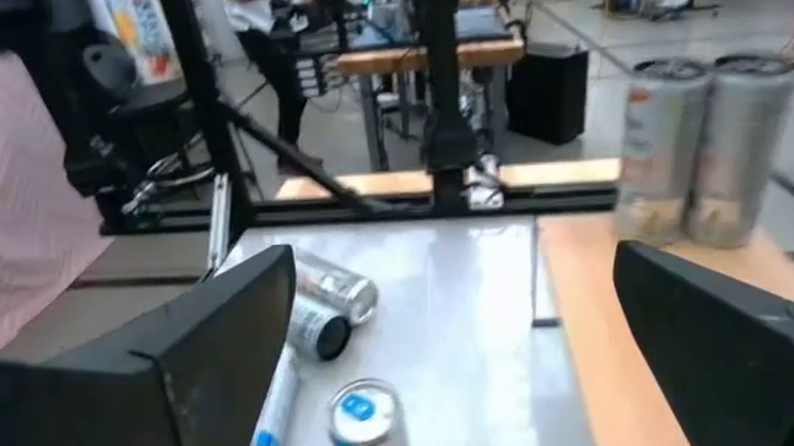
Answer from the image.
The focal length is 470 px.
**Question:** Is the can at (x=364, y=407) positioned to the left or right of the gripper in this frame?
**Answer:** left

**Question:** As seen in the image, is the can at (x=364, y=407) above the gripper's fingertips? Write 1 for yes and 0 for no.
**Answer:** 0

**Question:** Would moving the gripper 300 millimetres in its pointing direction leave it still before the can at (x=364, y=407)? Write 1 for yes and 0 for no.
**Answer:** 0

